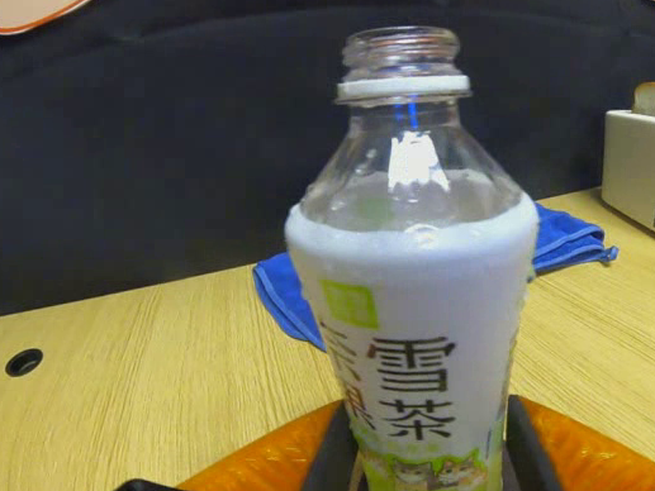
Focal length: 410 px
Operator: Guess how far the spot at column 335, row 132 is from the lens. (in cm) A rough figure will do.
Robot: Roughly 42 centimetres.
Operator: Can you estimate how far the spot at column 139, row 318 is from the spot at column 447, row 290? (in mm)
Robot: That's roughly 390 millimetres.
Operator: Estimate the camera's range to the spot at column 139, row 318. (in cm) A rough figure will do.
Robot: Close to 39 centimetres.
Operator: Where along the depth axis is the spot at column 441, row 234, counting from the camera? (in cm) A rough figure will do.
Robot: Its depth is about 7 centimetres.
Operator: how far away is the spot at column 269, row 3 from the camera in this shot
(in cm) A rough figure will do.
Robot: 33 centimetres or so.
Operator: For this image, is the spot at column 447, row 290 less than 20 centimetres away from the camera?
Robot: yes
